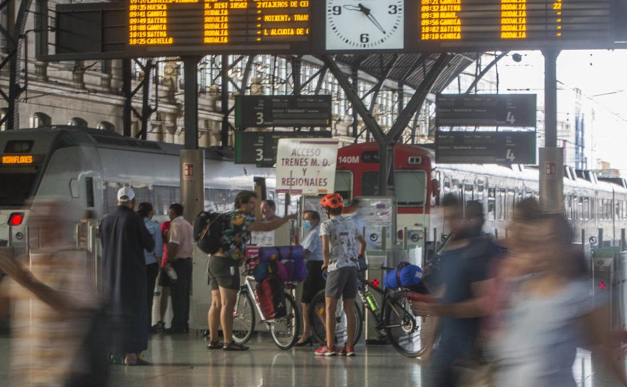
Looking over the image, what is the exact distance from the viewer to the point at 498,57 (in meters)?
28.2

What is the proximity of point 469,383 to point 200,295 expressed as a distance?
25.5 ft

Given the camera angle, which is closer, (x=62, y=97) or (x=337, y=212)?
(x=337, y=212)

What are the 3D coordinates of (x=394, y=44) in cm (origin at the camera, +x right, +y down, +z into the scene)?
(124, -227, 1670)

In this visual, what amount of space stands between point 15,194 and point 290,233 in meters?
11.4

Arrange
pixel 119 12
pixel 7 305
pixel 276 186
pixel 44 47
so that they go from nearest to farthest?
pixel 7 305 < pixel 276 186 < pixel 119 12 < pixel 44 47

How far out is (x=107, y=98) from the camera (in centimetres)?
4017

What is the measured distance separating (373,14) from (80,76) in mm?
24043

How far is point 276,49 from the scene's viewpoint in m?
16.6

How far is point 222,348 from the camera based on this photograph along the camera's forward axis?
12.7m

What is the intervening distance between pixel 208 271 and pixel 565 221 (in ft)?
25.1

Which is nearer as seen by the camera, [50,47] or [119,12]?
[119,12]

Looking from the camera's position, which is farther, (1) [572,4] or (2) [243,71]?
(2) [243,71]

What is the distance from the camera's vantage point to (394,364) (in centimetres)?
1150

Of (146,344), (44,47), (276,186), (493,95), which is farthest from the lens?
(44,47)

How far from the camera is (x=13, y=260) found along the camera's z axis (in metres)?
5.70

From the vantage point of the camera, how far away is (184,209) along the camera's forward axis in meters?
17.4

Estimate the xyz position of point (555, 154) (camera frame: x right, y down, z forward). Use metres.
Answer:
(3.86, -0.63, 17.59)

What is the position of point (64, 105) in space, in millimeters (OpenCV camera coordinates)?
(-8618, -3041, 37808)

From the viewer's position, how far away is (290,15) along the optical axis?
16660 mm

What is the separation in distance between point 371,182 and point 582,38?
10962mm

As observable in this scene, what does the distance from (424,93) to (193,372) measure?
11.2m

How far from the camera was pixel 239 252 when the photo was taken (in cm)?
1196
